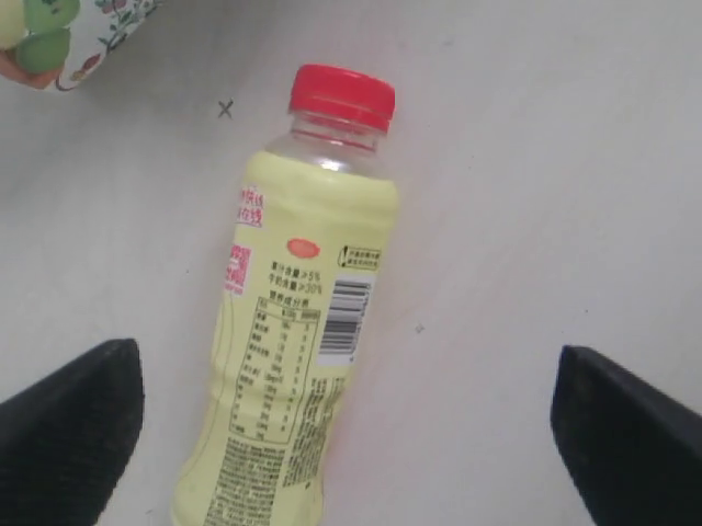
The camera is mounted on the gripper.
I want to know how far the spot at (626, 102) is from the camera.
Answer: About 22.9 cm.
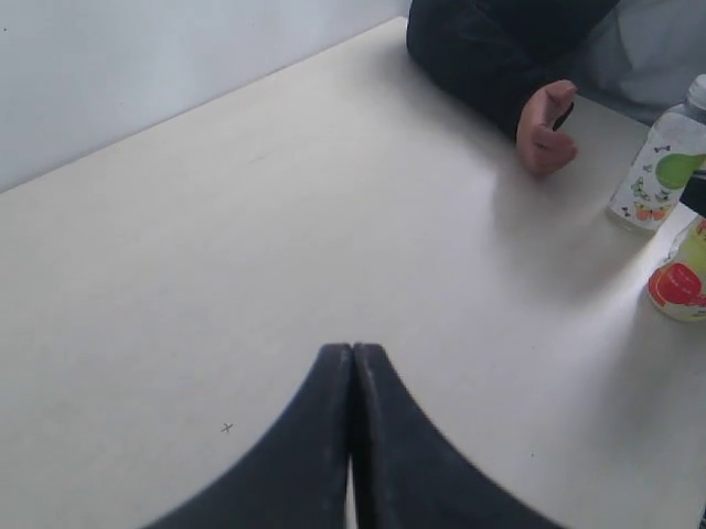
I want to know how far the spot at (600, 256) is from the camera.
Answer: About 61.1 cm.
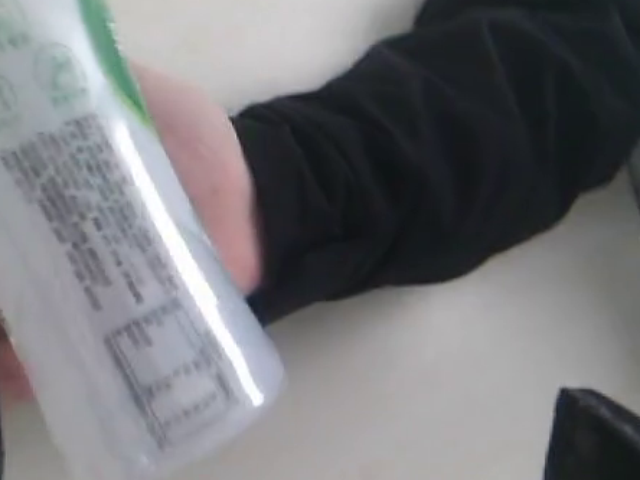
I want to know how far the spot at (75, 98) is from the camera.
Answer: About 14.9 cm.
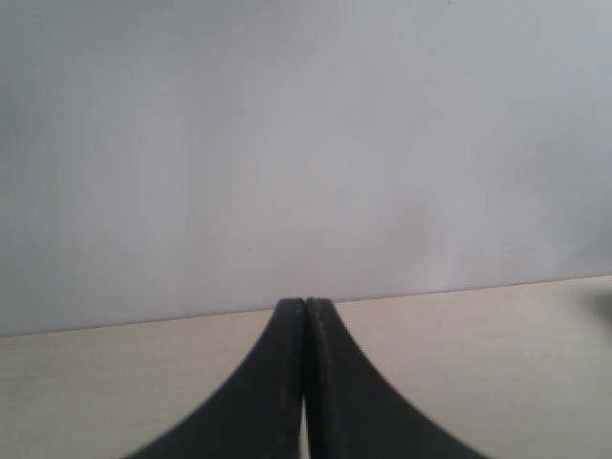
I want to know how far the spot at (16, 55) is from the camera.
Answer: About 57.2 cm.
